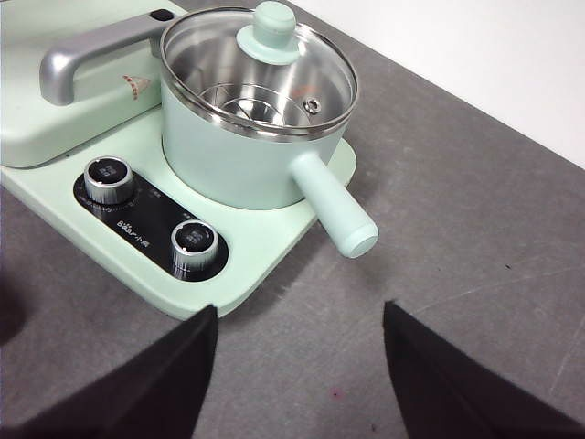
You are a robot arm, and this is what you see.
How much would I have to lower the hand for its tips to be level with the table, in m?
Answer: 0.214 metres
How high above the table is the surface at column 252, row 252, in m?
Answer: 0.055 metres
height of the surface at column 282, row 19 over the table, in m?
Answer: 0.184 metres
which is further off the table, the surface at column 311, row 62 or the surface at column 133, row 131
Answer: the surface at column 311, row 62
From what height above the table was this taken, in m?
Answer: 0.325 metres
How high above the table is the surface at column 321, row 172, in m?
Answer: 0.120 metres
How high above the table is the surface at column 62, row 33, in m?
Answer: 0.093 metres
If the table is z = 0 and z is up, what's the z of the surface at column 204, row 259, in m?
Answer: 0.067 metres
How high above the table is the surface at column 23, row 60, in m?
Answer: 0.093 metres
